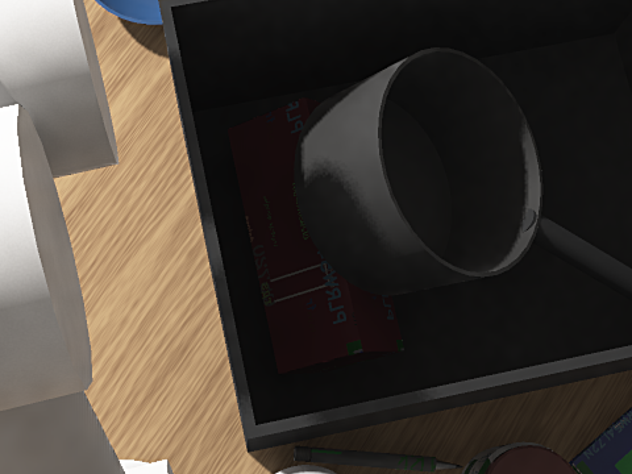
### What's the depth of the marker @ column 371, row 458 in this frame? Tell me briefly.
I'd say 911mm.

### At what distance from the camera does the pot @ column 439, row 186 appear? Tell me briefly.
It's about 930mm away.

### Can you tell how far the point at column 447, row 121 is from the camera? Tell me briefly.
914mm or so.

